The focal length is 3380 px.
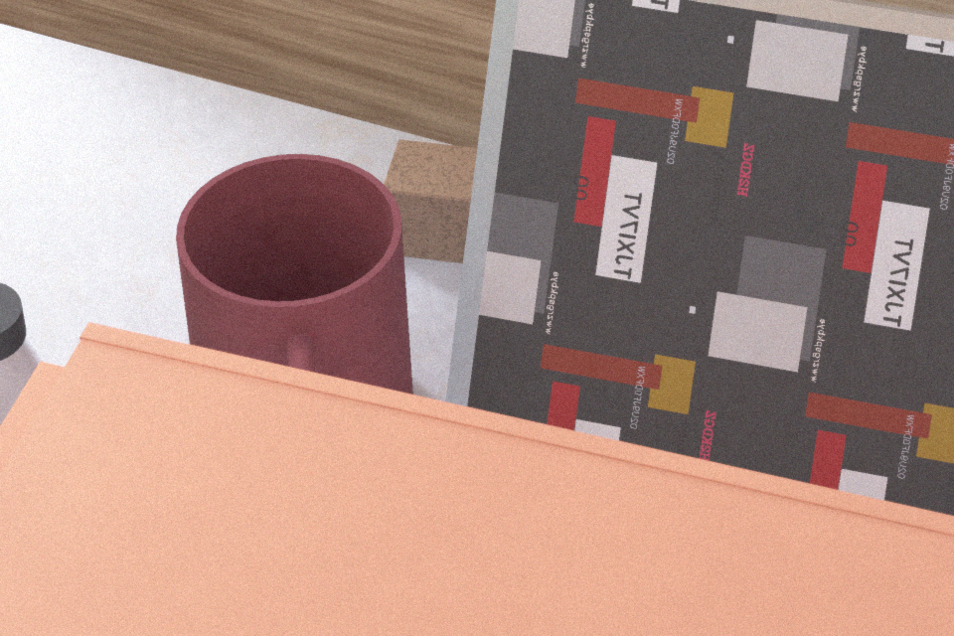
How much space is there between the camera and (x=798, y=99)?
1.263 m

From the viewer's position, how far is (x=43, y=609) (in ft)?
2.783

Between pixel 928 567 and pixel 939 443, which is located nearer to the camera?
pixel 928 567

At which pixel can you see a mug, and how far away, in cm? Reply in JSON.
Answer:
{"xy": [294, 256], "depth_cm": 135.5}

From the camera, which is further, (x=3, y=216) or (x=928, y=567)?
(x=3, y=216)

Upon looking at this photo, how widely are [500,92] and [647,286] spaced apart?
93mm

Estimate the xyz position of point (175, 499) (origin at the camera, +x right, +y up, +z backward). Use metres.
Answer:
(-0.078, -0.047, -0.874)

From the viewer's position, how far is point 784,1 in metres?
1.258

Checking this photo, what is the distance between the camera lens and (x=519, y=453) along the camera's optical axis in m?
0.881

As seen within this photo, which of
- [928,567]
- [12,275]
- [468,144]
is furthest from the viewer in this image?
[468,144]

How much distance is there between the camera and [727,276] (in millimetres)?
1282

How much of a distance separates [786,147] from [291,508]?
1.456ft

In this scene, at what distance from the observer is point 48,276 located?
1.421 metres

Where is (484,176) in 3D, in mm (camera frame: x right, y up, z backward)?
(3, 54, -1300)

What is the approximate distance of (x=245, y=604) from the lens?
847mm

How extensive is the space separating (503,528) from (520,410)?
45.0 centimetres

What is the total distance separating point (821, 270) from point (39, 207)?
366 mm

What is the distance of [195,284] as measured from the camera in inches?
50.21
